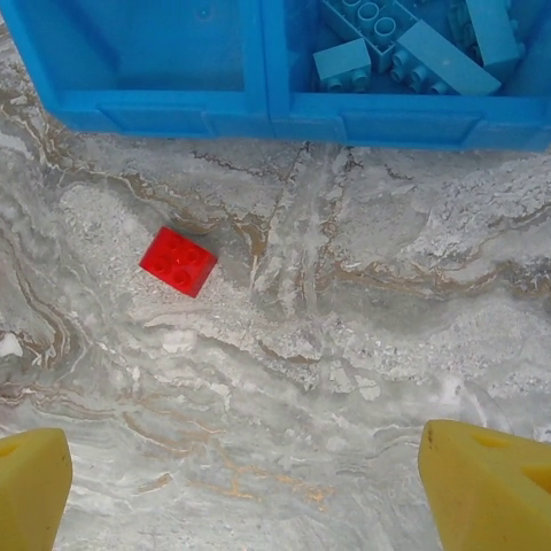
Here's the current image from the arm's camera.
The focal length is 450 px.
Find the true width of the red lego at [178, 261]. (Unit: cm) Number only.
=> 4.4
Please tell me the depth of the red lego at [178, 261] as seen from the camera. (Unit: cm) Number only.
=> 29.2
